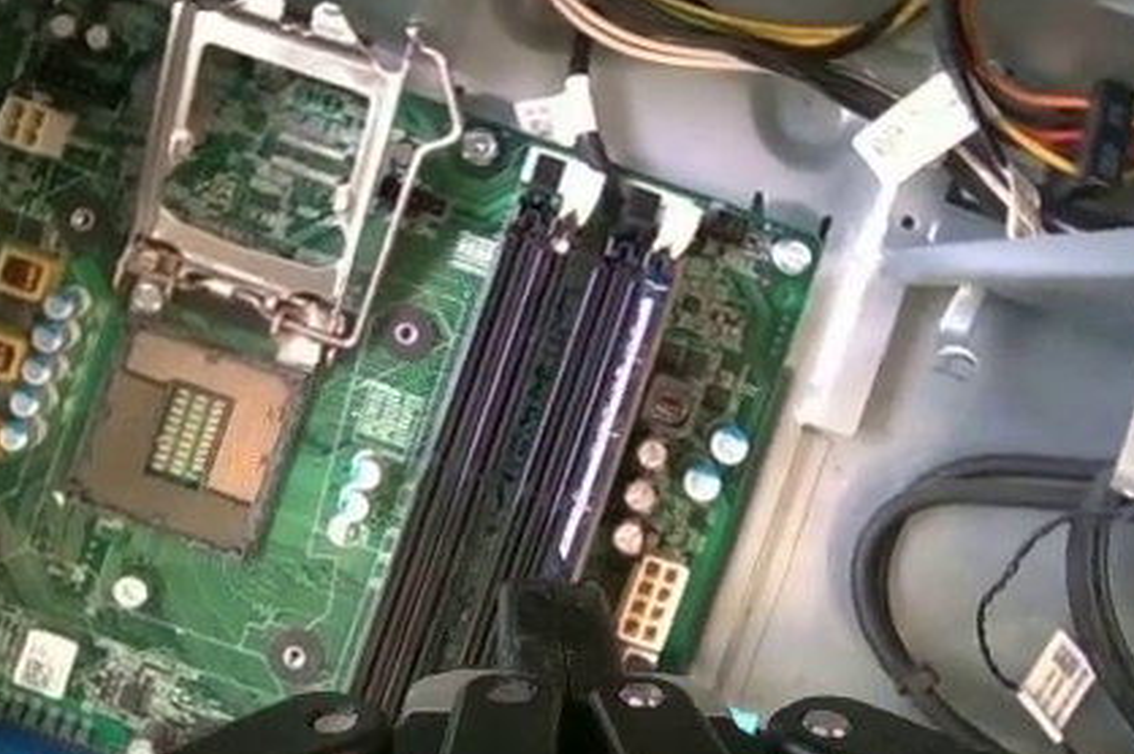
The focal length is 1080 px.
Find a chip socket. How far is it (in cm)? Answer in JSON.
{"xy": [185, 448], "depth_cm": 23.4}
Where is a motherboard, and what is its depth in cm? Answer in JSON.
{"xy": [47, 484], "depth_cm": 23.4}
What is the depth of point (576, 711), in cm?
11.9
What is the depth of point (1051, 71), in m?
0.218
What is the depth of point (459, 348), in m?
0.235
